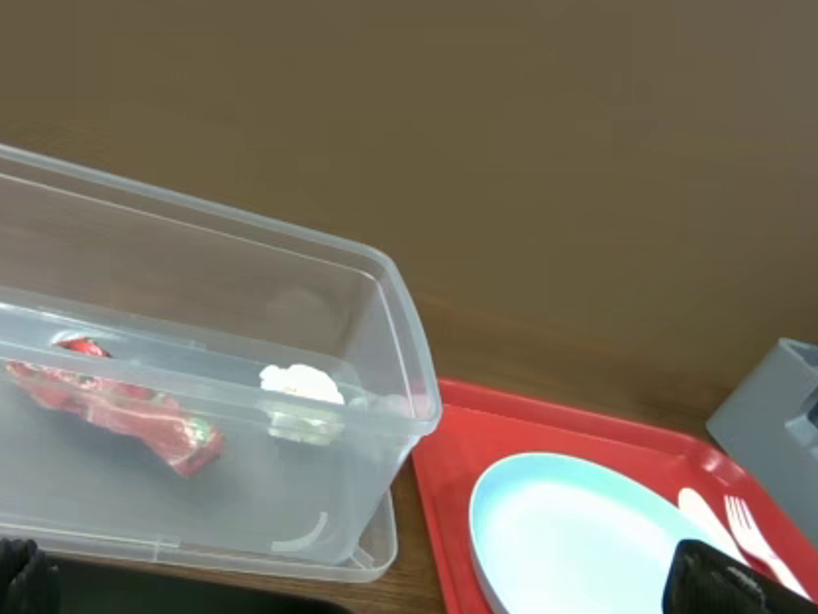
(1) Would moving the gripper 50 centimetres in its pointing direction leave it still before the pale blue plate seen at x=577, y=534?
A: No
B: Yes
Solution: A: No
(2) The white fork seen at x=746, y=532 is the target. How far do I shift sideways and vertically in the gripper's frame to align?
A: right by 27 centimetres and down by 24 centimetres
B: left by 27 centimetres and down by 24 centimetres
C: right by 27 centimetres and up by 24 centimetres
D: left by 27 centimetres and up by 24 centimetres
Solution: A: right by 27 centimetres and down by 24 centimetres
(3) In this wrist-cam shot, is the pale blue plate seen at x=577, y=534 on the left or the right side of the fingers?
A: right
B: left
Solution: A: right
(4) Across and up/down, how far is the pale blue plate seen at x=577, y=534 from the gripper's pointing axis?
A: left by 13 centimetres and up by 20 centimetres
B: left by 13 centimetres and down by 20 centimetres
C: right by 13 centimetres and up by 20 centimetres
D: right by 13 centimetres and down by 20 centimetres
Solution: D: right by 13 centimetres and down by 20 centimetres
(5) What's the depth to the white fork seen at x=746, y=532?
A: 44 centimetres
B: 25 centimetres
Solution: A: 44 centimetres
